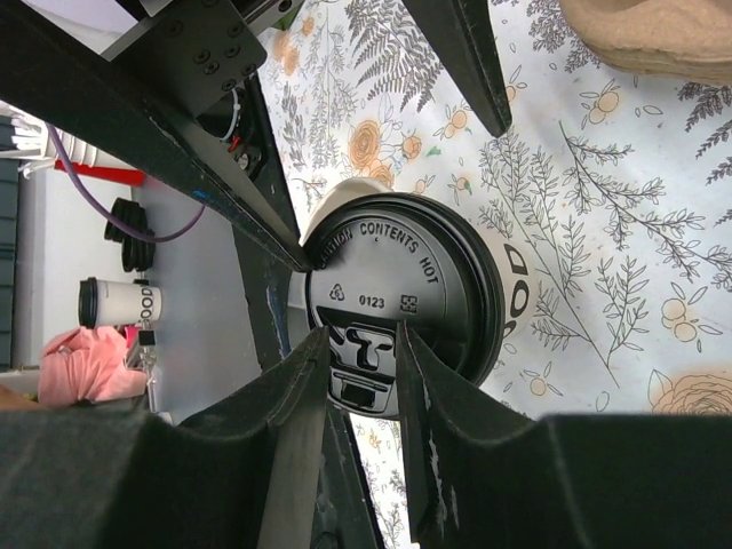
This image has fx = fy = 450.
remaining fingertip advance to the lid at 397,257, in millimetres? It's 26 mm.
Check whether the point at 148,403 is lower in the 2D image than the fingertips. Yes.
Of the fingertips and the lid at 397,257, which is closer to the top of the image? The lid at 397,257 is closer to the top edge than the fingertips.
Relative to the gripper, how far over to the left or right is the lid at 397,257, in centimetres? Estimate: 1.2 cm right.
